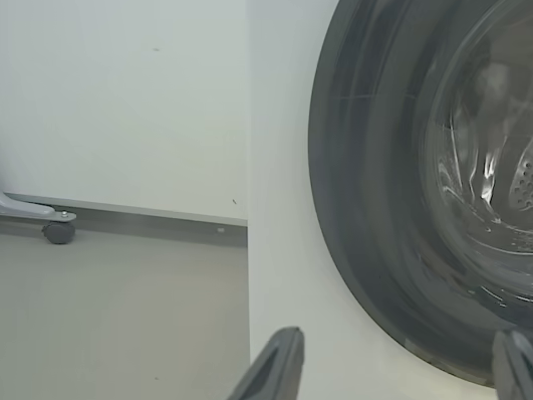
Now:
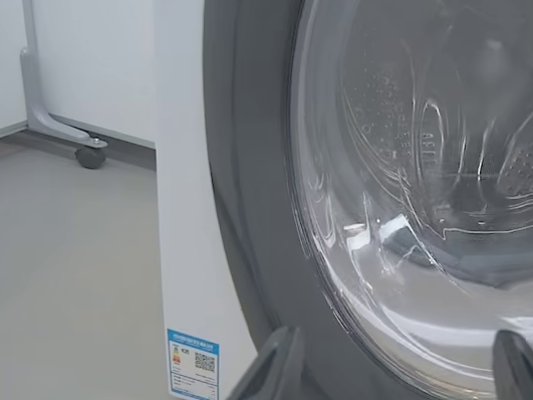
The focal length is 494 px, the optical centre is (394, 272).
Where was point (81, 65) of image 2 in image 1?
[38, 137]
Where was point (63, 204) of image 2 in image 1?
[50, 289]
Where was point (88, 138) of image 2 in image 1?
[54, 212]
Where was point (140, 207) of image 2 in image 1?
[132, 277]
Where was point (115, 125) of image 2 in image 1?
[79, 195]
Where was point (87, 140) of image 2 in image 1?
[54, 214]
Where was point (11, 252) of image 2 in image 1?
[17, 353]
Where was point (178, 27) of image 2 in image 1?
[272, 110]
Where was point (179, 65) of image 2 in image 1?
[273, 147]
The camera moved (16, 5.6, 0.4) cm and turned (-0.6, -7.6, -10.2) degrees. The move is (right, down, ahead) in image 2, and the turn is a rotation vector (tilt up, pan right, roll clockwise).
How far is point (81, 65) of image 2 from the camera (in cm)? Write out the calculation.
In image 1: (38, 137)
Lens distortion: too large to triangulate
Depth: about 109.4 cm
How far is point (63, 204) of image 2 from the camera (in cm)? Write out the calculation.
In image 1: (50, 289)
Lens distortion: small
With the camera's turn undone = (50, 289) rotated by (0.6, 7.6, 10.2) degrees = (142, 232)
Parallax in x = 142 - 63 = 79 px
Pixels from centre = 142 - 394 = -252 px
Depth = (focal length * move right - pixels from centre * move ahead) / parallax = (494 * 16 - (-252) * 0.4) / 79 = (7904 - (-100.8)) / 79 = 8004.8 / 79 = 101.3 cm
